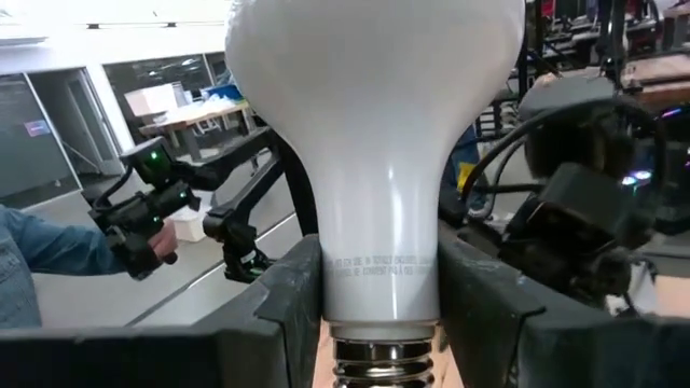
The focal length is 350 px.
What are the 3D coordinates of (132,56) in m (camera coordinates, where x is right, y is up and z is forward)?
(-2.981, 1.957, 4.925)

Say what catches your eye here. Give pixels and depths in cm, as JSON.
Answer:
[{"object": "frosted dome", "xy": [371, 140], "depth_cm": 8.8}]

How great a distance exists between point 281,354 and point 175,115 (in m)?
3.70

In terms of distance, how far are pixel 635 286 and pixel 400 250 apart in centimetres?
51.4

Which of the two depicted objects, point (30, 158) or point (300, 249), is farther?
point (30, 158)

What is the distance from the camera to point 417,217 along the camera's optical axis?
0.296 ft

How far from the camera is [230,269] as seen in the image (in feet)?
2.48

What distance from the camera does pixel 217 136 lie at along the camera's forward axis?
4.19m

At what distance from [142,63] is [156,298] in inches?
156.95

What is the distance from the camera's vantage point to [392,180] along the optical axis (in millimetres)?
89

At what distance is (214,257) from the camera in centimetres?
277.9

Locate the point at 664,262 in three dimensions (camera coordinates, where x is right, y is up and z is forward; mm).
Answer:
(1552, -326, 1675)

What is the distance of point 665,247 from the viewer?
5.825 feet

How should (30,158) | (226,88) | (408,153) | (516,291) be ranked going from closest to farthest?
(516,291) < (408,153) < (226,88) < (30,158)

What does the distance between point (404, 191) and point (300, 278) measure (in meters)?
0.03

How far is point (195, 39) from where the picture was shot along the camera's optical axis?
5.29 meters

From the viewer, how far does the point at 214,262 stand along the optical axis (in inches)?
105.46

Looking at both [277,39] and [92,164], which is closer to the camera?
[277,39]
